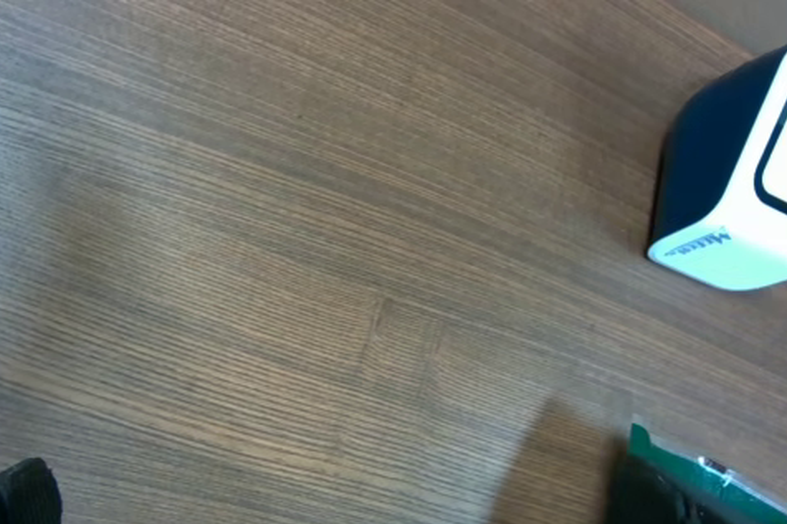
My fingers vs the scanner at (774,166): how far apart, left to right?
Should be 23.5 centimeters to the right.
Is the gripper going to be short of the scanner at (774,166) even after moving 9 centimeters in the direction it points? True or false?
true
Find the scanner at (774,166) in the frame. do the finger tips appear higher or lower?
The finger tips are lower in the frame.
